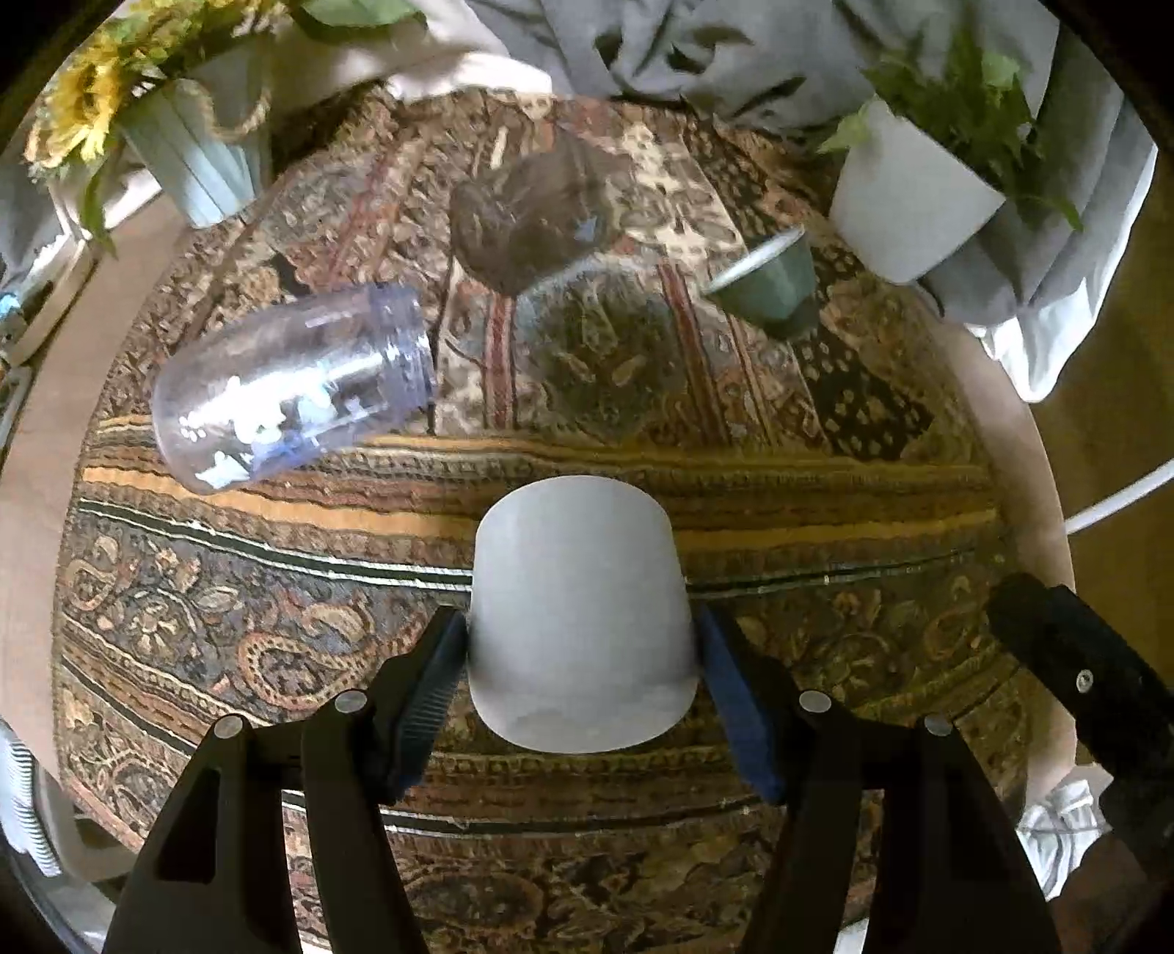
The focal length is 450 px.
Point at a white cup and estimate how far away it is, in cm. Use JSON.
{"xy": [580, 624], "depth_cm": 9.8}
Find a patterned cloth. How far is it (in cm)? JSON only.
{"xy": [821, 475], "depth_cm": 21.7}
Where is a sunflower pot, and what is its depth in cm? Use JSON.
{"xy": [907, 203], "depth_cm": 22.9}
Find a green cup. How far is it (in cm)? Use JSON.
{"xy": [768, 286], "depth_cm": 20.5}
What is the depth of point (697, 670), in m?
0.106
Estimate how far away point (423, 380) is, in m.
0.165
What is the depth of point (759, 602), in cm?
18.8
